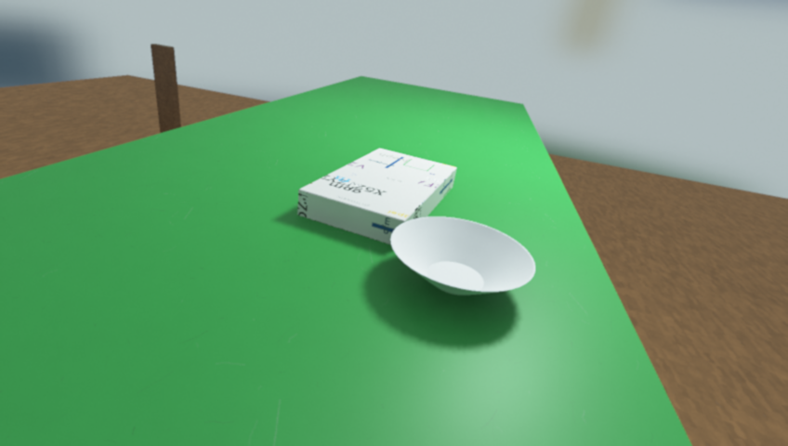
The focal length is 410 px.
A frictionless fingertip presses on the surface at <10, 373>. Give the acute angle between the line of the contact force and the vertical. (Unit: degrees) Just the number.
0
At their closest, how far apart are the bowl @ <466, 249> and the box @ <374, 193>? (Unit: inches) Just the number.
0.2
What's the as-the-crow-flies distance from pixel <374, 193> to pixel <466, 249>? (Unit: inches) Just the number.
4.1
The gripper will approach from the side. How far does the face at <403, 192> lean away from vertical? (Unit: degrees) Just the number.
90
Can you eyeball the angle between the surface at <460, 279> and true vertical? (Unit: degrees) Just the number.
90
